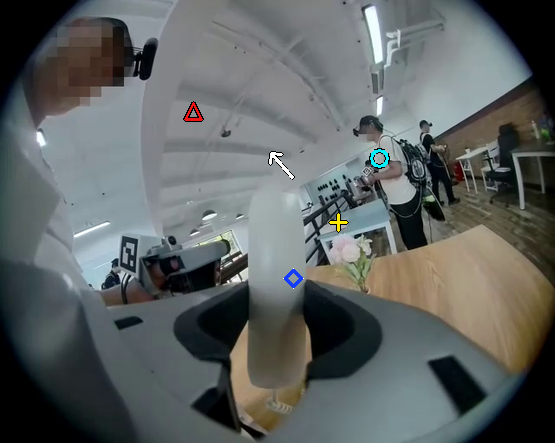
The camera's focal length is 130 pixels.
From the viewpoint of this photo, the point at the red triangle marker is 6.1 feet away.
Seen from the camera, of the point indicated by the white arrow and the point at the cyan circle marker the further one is the point indicated by the white arrow.
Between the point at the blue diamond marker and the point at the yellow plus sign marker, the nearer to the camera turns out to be the point at the blue diamond marker.
